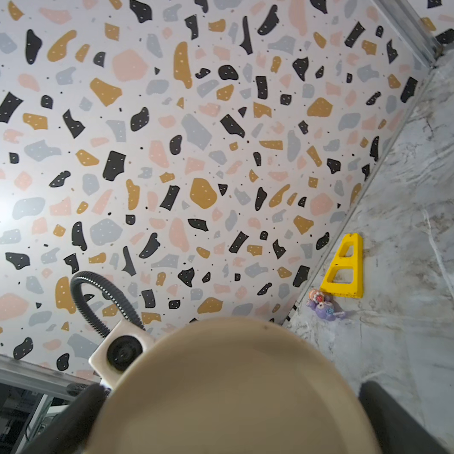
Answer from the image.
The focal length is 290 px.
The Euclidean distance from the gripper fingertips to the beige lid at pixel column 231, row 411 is 1.2 centimetres.
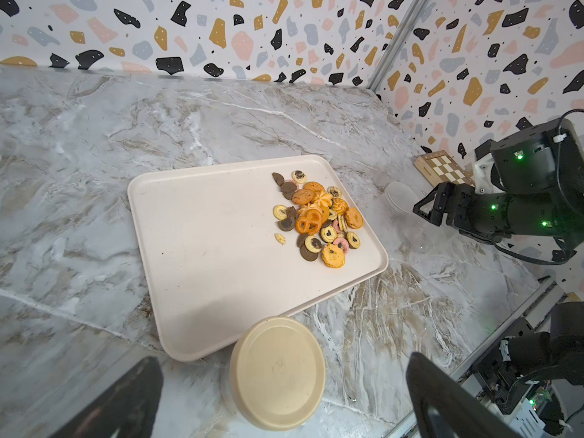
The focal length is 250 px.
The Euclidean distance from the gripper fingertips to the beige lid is 12.4 centimetres.
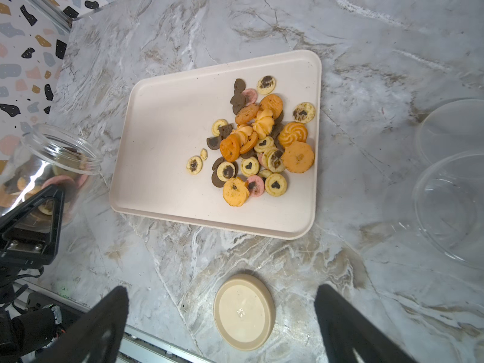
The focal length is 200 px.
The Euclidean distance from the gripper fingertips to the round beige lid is 20.3 centimetres.
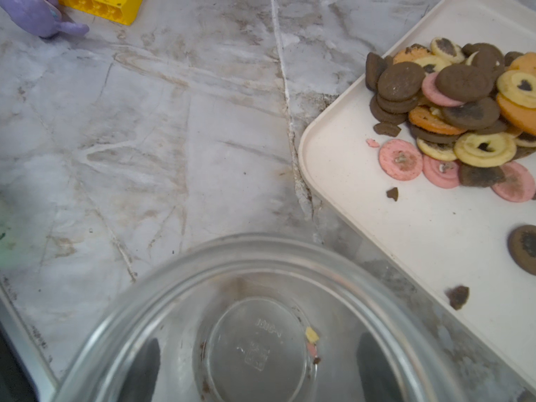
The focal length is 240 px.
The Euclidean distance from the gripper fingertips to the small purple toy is 29.6 centimetres.
